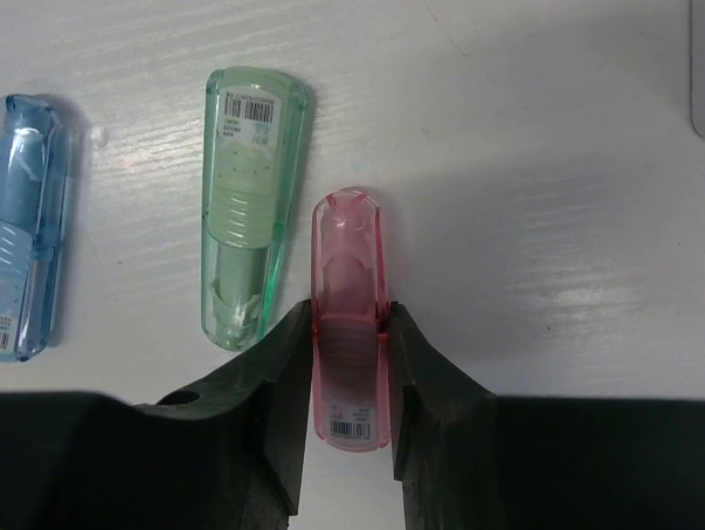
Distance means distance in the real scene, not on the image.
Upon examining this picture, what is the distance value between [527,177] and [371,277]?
5.5 cm

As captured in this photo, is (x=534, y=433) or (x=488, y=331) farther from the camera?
(x=488, y=331)

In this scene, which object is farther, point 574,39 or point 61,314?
point 61,314

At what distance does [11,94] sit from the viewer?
0.451 feet

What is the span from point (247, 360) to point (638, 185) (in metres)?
0.120

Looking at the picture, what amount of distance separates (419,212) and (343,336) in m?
0.044

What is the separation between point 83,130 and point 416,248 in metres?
0.107

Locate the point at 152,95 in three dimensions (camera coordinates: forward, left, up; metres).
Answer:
(0.135, 0.058, 0.050)

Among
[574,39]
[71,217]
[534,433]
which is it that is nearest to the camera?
[534,433]

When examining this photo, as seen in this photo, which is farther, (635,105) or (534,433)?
(635,105)

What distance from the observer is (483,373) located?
153 millimetres

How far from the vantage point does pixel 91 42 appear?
131 mm

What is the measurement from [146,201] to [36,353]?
6.6 cm

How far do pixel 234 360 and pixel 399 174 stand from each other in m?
0.072

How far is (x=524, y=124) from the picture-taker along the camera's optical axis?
0.129 metres

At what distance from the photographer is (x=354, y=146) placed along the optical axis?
0.134m

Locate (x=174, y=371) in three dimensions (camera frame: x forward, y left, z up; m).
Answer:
(0.162, 0.062, -0.037)

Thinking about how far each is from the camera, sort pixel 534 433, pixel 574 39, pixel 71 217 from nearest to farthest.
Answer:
pixel 534 433 < pixel 574 39 < pixel 71 217

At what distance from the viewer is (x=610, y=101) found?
0.125 m

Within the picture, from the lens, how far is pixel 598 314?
0.472ft

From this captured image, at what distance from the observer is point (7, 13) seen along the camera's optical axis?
13.1cm

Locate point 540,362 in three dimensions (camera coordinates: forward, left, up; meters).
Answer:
(0.150, -0.063, -0.032)

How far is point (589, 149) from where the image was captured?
129mm
